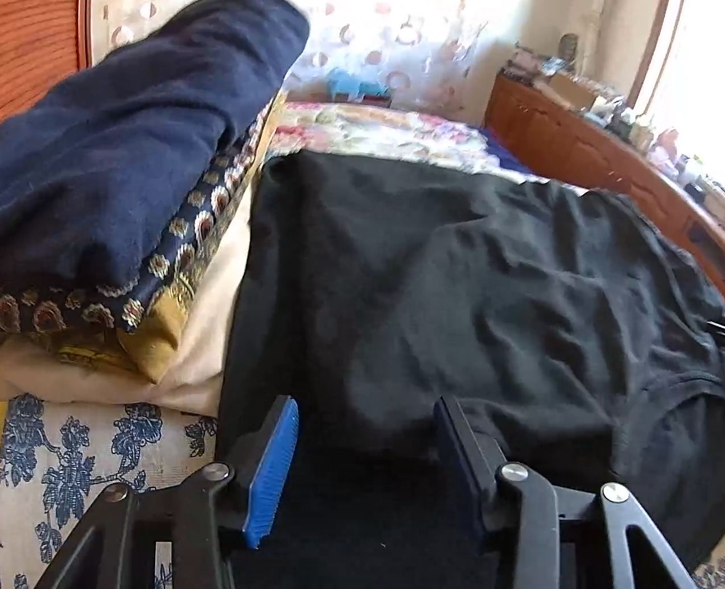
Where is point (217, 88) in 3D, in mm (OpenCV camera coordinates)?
(-67, -97, 134)

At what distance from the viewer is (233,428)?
0.385 ft

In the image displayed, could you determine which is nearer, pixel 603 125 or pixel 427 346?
pixel 427 346

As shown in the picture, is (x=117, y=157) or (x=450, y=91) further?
(x=450, y=91)

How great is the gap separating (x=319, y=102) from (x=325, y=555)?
192.3cm

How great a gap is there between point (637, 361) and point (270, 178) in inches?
10.55

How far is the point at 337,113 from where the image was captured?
3.553ft

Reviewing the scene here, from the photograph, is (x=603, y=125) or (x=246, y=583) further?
(x=603, y=125)

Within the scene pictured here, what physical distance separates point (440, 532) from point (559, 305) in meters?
0.140

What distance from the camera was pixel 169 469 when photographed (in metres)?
0.106

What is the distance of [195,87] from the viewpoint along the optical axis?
12.7 cm

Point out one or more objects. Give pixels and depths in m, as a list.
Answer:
- bed (76, 450): 0.099 m

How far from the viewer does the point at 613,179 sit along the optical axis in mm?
1127

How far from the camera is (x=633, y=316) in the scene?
0.636ft

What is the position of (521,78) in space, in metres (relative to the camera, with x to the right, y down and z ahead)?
(0.872, -1.224, 1.561)

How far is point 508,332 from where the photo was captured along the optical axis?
164mm

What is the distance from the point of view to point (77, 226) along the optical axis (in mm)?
71

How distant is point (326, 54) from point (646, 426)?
190.1 cm
